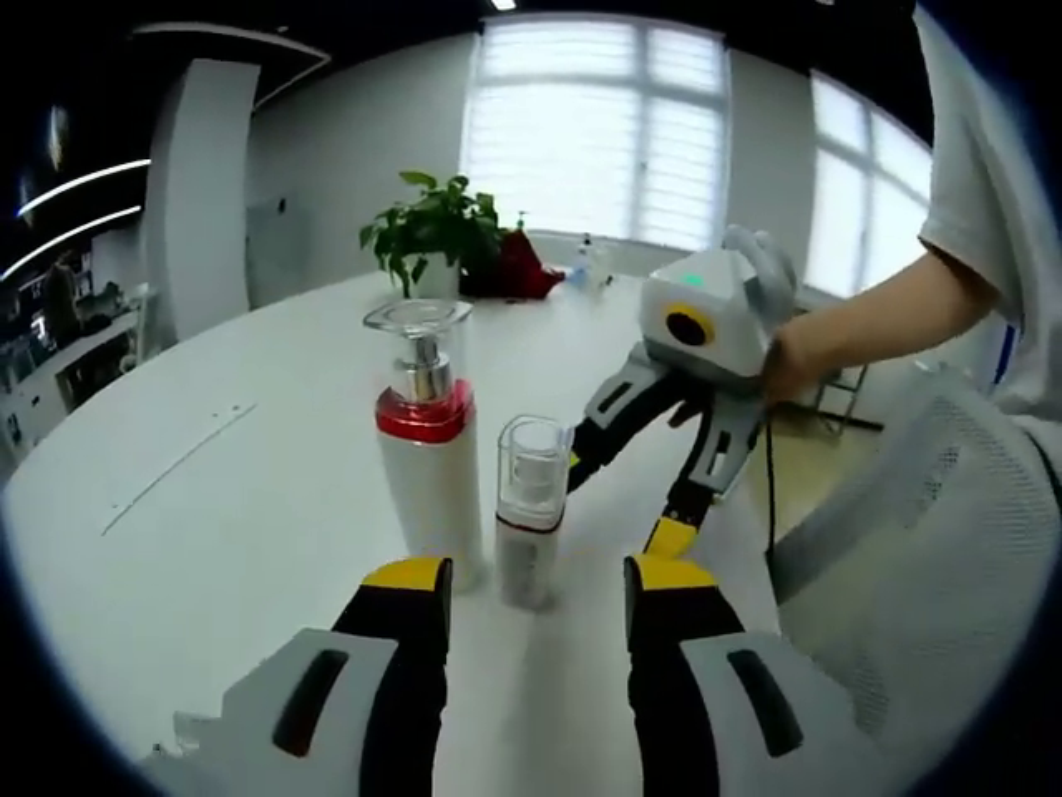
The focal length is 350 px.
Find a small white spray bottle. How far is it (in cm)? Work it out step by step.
Pixel: (531, 528)
Endpoints: (496, 508), (562, 515)
Apparent size = √((562 - 496)² + (515 - 508)²) = 66 px
Physical size ≈ 2.9 cm
Distance from the camera = focal length · physical size / apparent size = 350 · 2.9 / 66 = 15.4 cm
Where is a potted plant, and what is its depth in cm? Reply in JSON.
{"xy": [435, 249], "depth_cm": 74.2}
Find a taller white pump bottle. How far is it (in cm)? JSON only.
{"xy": [423, 457], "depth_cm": 13.8}
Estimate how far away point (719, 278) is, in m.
0.151
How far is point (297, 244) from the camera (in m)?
2.403
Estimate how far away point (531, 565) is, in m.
0.158
